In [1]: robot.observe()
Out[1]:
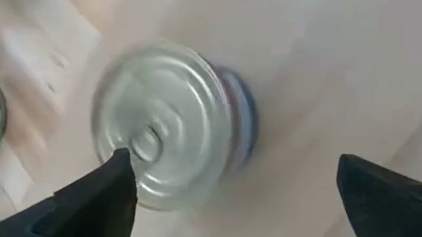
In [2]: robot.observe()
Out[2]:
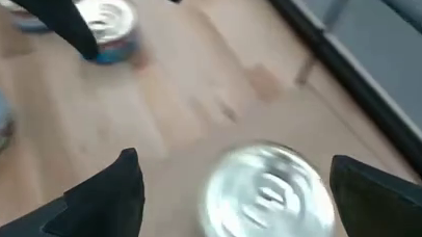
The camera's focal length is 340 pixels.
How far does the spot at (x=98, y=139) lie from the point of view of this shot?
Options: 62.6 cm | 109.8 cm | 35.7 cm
35.7 cm
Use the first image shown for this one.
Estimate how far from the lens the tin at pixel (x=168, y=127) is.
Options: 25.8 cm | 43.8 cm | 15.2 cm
15.2 cm
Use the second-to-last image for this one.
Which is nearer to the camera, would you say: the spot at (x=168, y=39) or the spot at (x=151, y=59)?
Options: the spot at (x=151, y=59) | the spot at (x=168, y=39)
the spot at (x=151, y=59)
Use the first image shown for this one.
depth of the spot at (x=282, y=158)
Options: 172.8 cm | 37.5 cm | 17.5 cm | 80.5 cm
17.5 cm
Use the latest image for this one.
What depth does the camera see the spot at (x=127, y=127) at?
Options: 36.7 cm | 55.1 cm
36.7 cm
